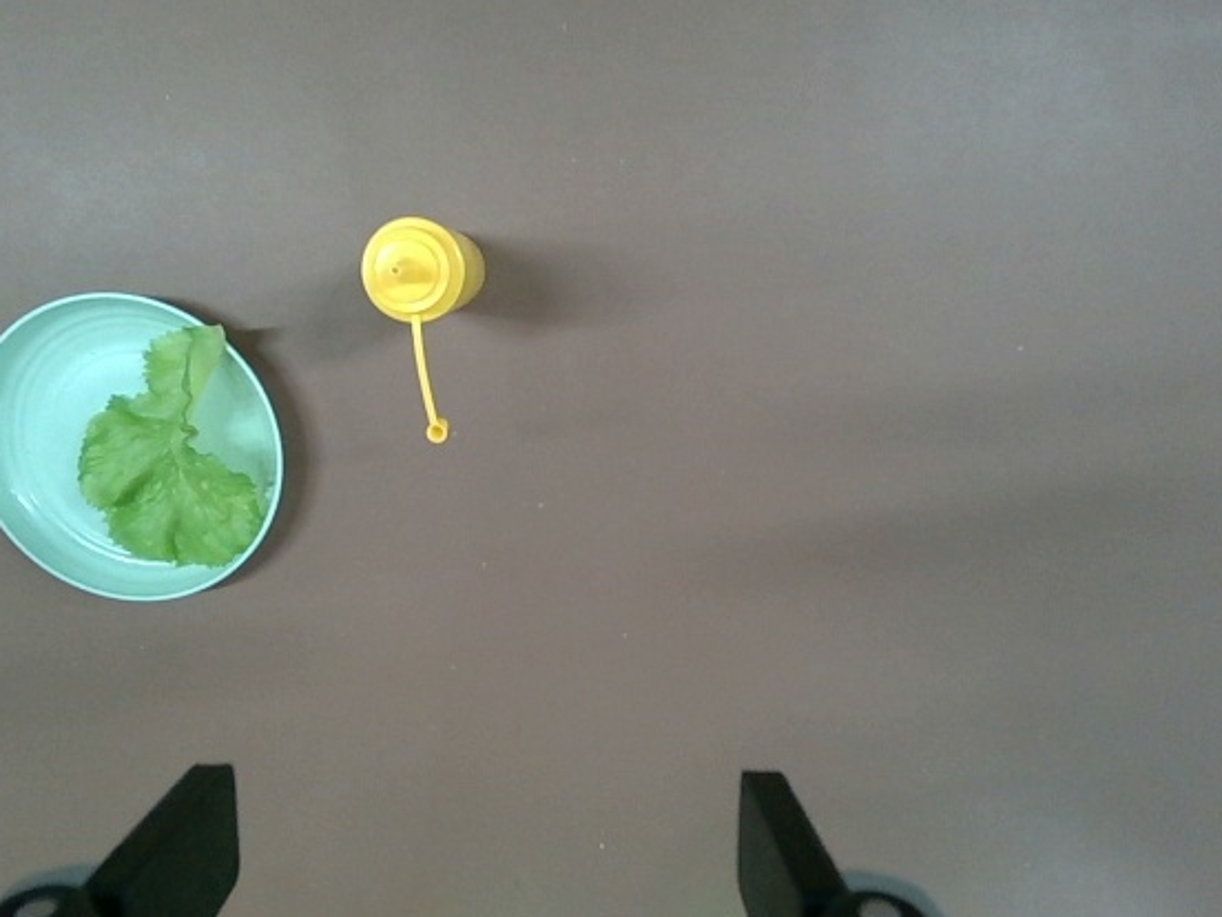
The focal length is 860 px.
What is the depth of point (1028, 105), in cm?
50.5
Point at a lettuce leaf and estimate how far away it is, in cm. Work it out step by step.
Pixel: (171, 497)
Edge pixels: (144, 374), (189, 564)
Apparent size = √((189 − 144)² + (564 − 374)²) = 195 px
Real size ≈ 12.6 cm
Depth = focal length × real size ÷ apparent size = 860 × 12.6 ÷ 195 = 55.6 cm
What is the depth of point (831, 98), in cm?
50.5
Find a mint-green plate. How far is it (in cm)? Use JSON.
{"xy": [71, 353], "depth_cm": 53.8}
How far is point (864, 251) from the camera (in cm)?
52.7
